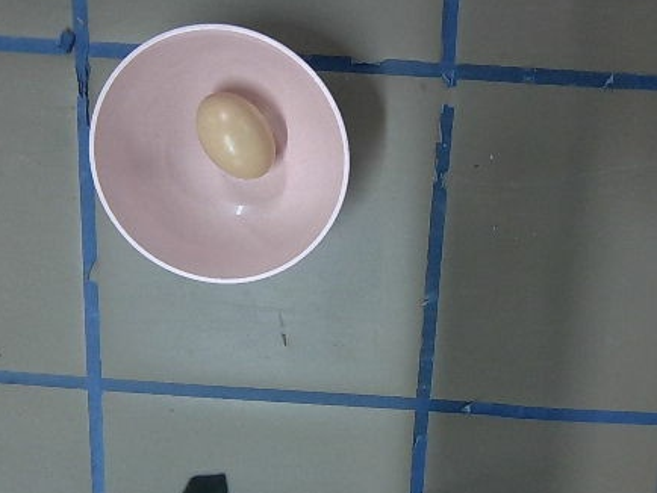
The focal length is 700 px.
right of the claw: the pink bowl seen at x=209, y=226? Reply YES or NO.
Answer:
NO
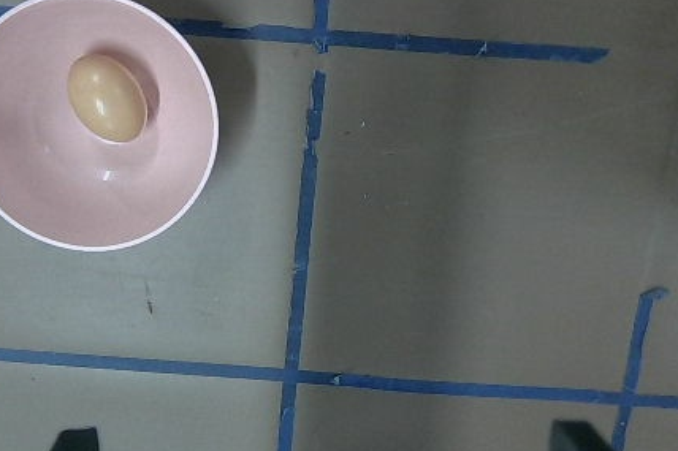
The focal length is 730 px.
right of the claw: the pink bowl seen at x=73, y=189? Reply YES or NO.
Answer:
NO
